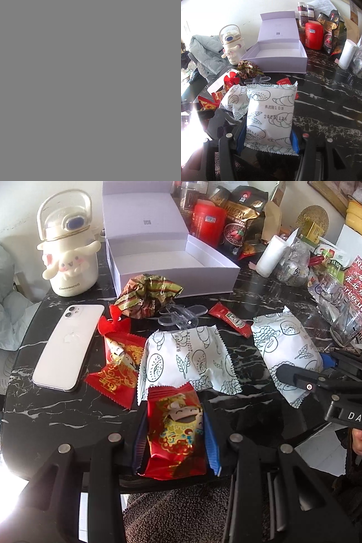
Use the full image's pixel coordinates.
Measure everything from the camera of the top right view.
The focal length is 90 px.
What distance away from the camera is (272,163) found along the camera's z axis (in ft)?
0.38

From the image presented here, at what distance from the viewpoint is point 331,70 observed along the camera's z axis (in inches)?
10.50

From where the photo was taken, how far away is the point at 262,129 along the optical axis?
82mm

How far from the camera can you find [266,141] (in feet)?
0.26

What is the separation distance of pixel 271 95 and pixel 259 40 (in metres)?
0.42

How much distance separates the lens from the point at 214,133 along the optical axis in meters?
0.16

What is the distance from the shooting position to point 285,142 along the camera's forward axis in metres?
0.08

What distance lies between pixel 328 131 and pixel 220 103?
27.0 centimetres

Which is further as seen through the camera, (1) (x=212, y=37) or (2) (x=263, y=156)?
(1) (x=212, y=37)

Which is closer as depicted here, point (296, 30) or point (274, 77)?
point (274, 77)

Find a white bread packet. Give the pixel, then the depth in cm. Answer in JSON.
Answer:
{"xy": [269, 111], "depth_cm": 9.0}

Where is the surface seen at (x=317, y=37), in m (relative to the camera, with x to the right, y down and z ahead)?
(0.242, -0.280, 0.340)

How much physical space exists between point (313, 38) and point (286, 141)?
0.48 meters

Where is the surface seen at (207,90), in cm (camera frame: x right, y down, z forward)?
(-25.8, -0.6, 27.5)

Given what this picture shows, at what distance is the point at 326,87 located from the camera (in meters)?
0.22

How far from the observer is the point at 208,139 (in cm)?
5.6

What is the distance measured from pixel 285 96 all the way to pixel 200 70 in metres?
0.92

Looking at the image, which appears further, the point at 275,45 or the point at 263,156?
the point at 275,45
